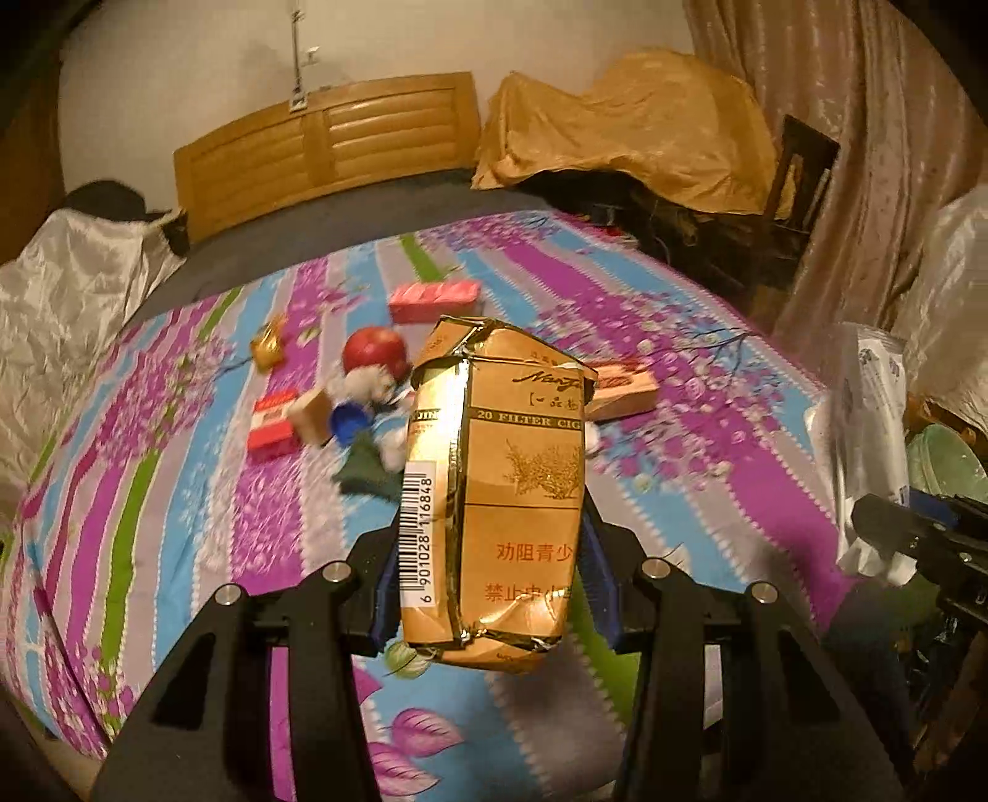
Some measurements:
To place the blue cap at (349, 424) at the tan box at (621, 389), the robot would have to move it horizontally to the right in the image.
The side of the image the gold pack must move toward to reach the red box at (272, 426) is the left.
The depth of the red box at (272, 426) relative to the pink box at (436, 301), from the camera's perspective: closer.
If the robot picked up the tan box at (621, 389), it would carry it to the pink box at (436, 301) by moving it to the left in the frame.
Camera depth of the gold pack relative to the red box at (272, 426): closer.
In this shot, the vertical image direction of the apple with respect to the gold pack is up.
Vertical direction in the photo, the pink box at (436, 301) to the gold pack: down.
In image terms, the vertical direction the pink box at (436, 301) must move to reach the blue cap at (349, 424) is down.
